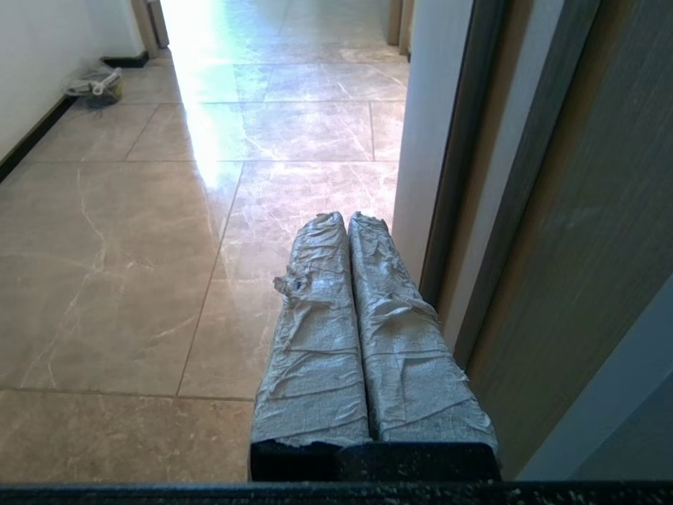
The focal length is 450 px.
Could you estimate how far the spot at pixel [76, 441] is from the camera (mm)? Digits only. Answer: 783
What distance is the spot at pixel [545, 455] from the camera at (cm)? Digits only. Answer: 39.4
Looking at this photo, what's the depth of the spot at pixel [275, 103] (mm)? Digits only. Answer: 1735
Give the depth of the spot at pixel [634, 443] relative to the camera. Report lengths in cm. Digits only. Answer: 35.2
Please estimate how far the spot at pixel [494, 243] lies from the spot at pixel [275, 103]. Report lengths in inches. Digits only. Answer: 64.3
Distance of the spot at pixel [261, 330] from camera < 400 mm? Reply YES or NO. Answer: NO.
